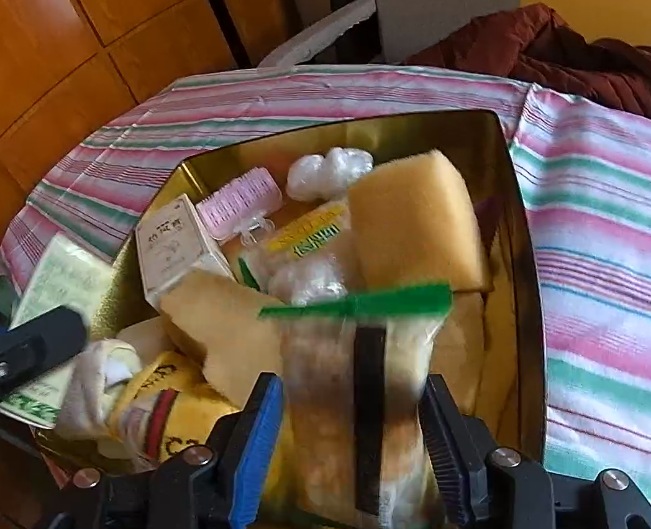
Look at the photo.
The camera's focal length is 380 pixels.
How far is the surface at (553, 497) to the surface at (580, 158)? -> approx. 280 mm
From the camera, how far is the surface at (138, 89)? -> approx. 875 mm
Which has the lower depth value, the surface at (181, 363) or the surface at (553, 497)? -> the surface at (553, 497)
